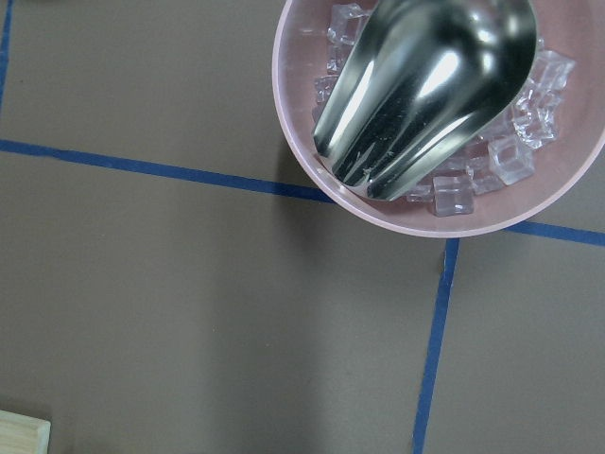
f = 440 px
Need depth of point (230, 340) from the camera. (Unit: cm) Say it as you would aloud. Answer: thirty-six centimetres
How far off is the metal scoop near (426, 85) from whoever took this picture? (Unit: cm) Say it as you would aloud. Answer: twenty-seven centimetres
